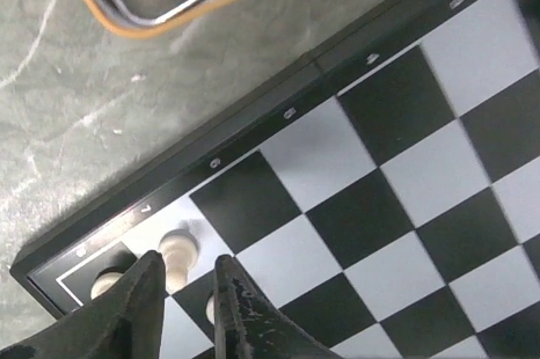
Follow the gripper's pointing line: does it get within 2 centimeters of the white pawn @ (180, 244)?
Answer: No
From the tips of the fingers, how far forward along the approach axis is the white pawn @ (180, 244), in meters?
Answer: It's 0.028 meters.
